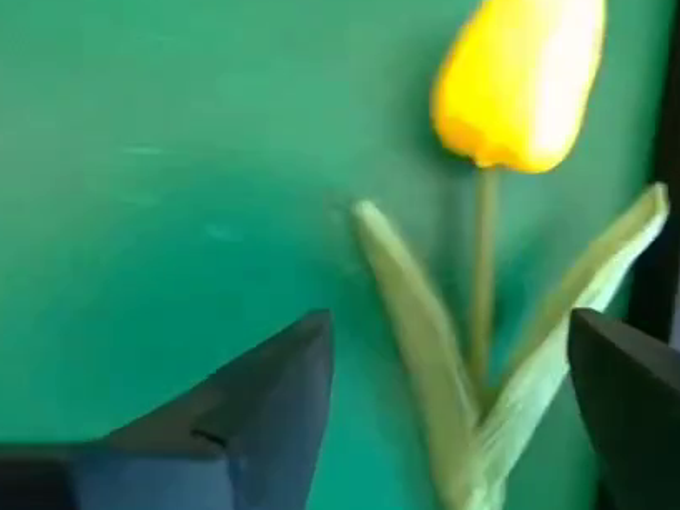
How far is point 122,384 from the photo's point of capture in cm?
14.1

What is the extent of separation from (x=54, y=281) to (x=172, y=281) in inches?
1.05

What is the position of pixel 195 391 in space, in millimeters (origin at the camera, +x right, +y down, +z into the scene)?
(-18, 17, 71)

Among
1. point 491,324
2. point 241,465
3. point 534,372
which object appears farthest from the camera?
point 491,324

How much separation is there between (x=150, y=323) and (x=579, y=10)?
0.410ft

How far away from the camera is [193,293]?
141 millimetres

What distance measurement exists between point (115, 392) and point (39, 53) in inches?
3.26

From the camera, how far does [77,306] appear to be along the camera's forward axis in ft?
0.453

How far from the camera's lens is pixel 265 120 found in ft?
0.457

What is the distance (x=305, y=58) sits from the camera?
0.139 metres

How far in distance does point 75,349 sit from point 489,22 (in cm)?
12.5

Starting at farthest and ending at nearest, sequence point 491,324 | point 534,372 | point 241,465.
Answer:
point 491,324, point 534,372, point 241,465

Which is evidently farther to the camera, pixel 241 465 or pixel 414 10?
pixel 414 10

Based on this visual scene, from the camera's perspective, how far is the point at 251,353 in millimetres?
84

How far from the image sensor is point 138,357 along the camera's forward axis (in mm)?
141

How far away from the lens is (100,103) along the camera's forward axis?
0.439 ft

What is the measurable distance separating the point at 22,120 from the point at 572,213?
0.477 feet

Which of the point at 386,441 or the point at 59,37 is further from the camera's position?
the point at 386,441

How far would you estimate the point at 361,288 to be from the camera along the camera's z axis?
147mm

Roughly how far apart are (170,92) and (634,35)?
13.2 centimetres

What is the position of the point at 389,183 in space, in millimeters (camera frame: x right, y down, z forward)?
(14, -19, 145)

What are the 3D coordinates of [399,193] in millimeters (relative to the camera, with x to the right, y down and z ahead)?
(17, -17, 146)

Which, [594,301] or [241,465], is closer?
[241,465]
